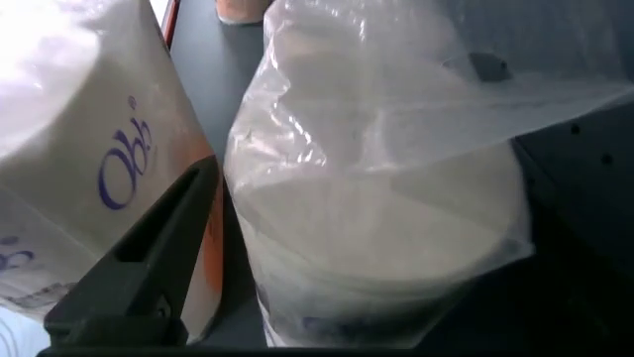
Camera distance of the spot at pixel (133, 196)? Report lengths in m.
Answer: About 0.124 metres
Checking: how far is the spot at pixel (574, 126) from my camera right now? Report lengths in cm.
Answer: About 20.1 centimetres
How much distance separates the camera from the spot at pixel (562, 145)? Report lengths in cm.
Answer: About 20.5 centimetres
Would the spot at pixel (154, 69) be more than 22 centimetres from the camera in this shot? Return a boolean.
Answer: False
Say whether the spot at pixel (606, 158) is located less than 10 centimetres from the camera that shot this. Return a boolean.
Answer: False
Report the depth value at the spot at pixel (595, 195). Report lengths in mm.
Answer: About 187 millimetres
